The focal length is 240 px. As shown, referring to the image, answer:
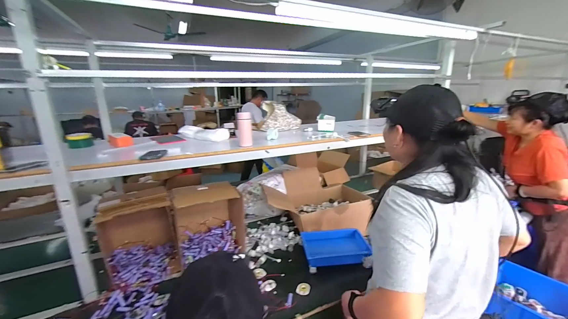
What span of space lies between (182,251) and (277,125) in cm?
91.6

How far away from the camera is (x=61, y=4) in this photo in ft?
3.126

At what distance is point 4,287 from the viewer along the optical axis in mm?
1050

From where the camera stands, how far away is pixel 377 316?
0.525m

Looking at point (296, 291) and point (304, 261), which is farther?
point (304, 261)

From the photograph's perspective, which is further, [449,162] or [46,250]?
[46,250]

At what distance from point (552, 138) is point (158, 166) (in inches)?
76.85

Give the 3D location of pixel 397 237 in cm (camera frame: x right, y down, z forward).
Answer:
(24.5, 16.9, 51.8)

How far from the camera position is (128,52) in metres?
1.619

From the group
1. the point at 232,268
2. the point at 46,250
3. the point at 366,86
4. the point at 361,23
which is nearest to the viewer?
the point at 232,268

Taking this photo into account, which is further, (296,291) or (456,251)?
(296,291)

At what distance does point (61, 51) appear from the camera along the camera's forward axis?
45.65 inches

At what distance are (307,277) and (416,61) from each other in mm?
1748

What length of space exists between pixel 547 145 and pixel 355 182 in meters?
1.191

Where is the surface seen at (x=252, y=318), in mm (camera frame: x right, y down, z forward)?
(-52, 263, 396)

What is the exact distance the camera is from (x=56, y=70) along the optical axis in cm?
163.1

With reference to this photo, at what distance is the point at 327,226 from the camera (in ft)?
4.111

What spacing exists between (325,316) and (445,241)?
46.98 inches

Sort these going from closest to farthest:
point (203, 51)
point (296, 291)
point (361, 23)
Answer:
point (296, 291) → point (361, 23) → point (203, 51)

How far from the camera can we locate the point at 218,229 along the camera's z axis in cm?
125.7

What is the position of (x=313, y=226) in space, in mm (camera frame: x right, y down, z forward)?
(157, 350, 1257)

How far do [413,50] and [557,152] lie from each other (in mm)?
1068

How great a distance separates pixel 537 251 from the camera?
1.356 meters
